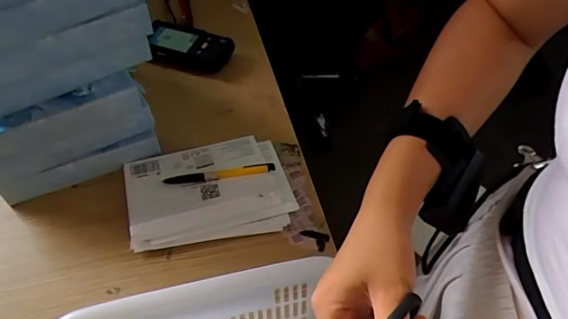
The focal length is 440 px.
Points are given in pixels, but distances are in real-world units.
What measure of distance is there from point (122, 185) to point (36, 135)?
119 mm

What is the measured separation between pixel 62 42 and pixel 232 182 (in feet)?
0.80

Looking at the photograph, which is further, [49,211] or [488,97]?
[49,211]

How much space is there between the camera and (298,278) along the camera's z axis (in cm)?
38.4

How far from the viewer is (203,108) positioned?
0.67 m

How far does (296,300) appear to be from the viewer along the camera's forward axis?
1.321 feet

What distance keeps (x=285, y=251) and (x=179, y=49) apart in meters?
0.40

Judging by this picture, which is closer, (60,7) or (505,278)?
(505,278)

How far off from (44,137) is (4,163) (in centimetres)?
5.7

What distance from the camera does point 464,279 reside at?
36.5 centimetres

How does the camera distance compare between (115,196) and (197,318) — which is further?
(115,196)

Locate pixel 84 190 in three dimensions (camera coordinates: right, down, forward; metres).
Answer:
(-0.258, 0.040, 0.567)

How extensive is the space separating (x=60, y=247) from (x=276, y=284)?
0.28 meters

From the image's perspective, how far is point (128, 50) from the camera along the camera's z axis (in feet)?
1.71

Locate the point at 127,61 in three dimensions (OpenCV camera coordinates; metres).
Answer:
(-0.189, -0.119, 0.531)

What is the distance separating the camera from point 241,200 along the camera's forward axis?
520 mm

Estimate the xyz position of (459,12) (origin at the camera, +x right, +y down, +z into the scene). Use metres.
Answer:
(0.139, -0.116, 0.348)

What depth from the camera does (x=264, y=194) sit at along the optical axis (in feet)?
1.73

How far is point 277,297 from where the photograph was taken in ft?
1.28

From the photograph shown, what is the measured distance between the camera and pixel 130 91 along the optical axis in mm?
526

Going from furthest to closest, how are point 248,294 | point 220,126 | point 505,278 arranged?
1. point 220,126
2. point 248,294
3. point 505,278

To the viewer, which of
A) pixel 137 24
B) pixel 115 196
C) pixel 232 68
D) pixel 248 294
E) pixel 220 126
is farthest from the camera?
pixel 232 68

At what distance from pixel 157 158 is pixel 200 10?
46.5cm
